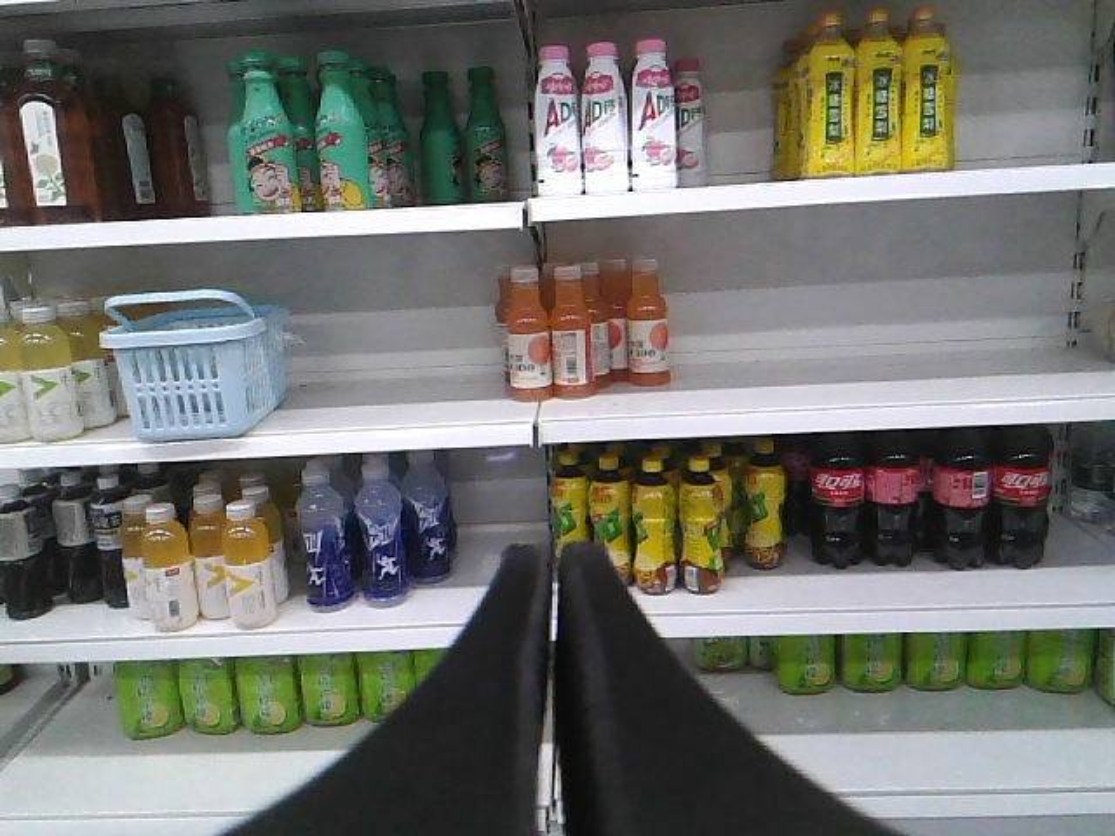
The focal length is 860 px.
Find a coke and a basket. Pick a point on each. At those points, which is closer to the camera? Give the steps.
Coke: pixel (838, 453), depth ≈ 132.7 cm
Basket: pixel (202, 370), depth ≈ 113.8 cm
Depths: 113.8 < 132.7
Closer to the camera: basket
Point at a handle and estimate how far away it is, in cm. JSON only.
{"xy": [230, 296], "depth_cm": 113.3}
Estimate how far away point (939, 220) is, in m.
1.42
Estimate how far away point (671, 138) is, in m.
1.17
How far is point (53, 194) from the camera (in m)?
1.03
